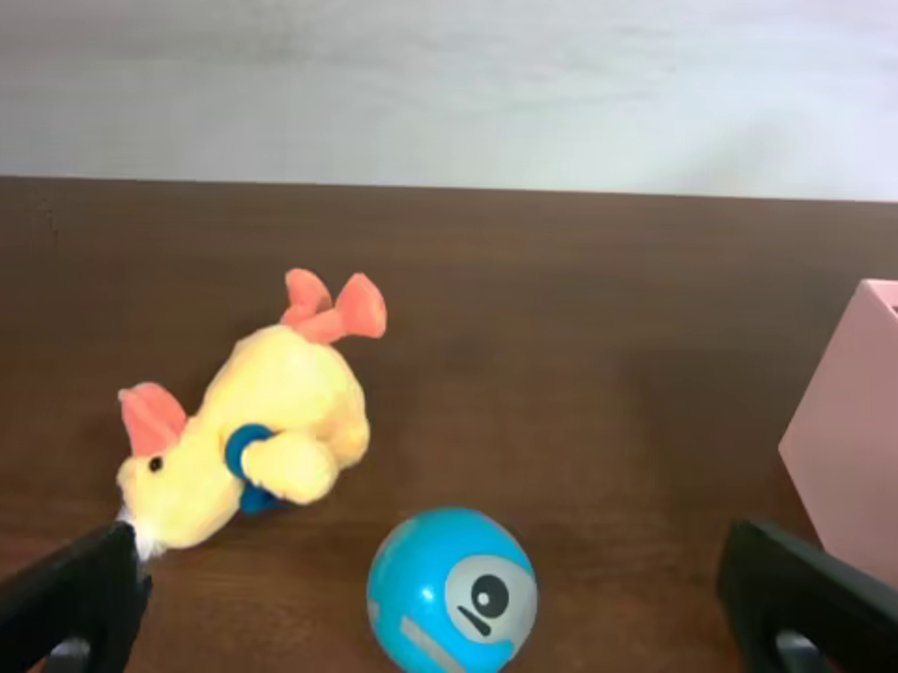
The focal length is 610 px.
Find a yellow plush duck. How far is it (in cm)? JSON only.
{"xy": [259, 451], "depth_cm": 24.1}
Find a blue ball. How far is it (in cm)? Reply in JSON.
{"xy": [449, 599], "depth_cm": 18.6}
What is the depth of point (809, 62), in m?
0.522
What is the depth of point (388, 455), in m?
0.308
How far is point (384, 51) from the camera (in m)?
0.535
